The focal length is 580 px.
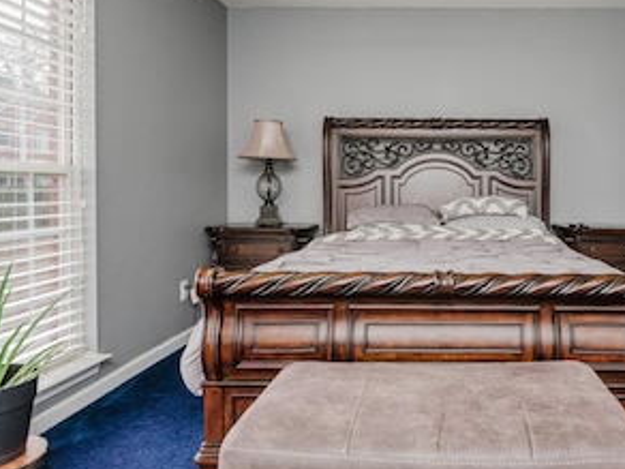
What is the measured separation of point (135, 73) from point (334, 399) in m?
2.44

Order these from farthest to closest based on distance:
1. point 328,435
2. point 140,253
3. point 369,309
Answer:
1. point 140,253
2. point 369,309
3. point 328,435

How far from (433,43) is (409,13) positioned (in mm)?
292

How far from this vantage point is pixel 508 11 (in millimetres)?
4122

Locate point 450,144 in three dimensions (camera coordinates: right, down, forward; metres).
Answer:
(1.05, -0.68, 4.20)

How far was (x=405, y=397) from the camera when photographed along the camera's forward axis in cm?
159

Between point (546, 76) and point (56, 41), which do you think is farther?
point (546, 76)

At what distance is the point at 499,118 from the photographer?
4.17m

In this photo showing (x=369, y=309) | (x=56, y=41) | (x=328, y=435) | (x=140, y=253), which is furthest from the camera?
(x=140, y=253)

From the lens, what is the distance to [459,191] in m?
4.18

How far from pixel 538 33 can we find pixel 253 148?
89.9 inches

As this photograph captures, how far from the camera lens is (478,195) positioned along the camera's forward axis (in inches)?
163

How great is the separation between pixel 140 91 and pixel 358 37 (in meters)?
1.74

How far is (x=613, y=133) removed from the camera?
403 centimetres

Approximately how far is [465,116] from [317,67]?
1194mm

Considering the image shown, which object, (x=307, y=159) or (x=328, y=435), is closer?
(x=328, y=435)

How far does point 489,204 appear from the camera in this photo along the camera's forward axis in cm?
391

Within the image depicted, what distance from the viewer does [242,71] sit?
15.1 feet

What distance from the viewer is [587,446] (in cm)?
126

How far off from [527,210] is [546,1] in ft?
5.10

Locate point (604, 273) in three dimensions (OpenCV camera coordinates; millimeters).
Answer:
(1131, 151, 2077)

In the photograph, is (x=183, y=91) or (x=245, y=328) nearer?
(x=245, y=328)

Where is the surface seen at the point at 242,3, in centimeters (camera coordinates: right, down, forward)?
(-48, -175, 448)
